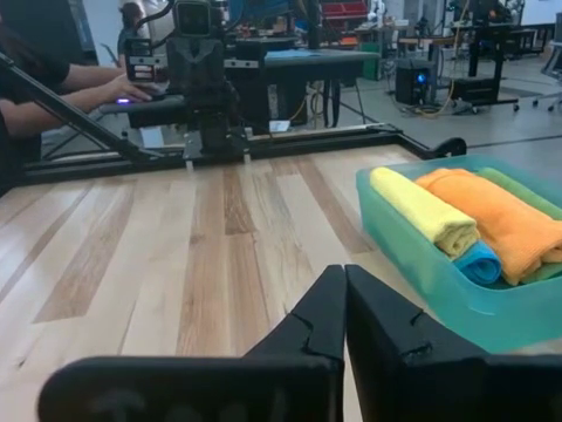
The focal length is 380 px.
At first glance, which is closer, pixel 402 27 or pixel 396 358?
pixel 396 358

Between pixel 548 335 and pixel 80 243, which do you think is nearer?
pixel 548 335

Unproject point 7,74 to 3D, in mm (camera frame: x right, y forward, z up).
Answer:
(-430, 625, 215)

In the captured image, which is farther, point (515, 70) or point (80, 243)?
point (515, 70)

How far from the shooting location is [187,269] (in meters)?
0.412

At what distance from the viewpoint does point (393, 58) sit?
12.769 feet

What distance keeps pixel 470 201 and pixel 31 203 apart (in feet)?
2.043

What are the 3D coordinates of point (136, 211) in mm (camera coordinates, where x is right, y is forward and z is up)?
(-205, 556, -1)

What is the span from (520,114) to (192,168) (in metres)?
3.818

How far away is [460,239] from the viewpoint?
32.9 cm

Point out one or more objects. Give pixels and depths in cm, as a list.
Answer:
- orange towel (509, 217): 35.3 cm
- green towel (545, 203): 37.4 cm
- blue towel (479, 266): 33.1 cm
- yellow towel (427, 211): 35.0 cm
- basket (539, 307): 26.4 cm

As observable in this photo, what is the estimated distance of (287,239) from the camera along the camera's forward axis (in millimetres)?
454

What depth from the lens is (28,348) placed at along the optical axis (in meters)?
0.319

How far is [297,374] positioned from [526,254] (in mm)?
359

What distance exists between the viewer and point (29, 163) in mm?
728

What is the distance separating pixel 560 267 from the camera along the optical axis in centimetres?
32.6

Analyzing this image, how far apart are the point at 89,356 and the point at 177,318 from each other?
0.071 meters

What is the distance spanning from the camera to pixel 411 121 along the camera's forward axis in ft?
11.252
